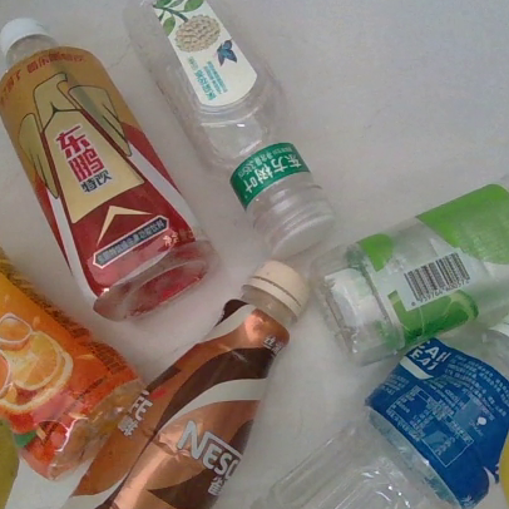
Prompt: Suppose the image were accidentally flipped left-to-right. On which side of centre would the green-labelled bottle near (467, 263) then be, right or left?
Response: left

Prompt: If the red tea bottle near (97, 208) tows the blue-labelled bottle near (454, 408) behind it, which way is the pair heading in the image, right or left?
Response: left

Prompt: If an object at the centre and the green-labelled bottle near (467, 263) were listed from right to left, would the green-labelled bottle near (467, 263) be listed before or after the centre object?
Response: before

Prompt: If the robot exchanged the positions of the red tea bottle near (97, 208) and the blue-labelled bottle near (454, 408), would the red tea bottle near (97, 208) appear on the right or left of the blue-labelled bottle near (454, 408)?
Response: right

